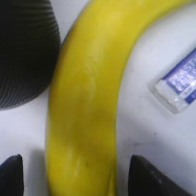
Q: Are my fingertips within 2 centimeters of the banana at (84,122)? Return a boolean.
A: false
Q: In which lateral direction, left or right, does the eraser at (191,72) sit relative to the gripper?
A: right
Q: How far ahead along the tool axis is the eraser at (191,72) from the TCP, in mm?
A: 31 millimeters
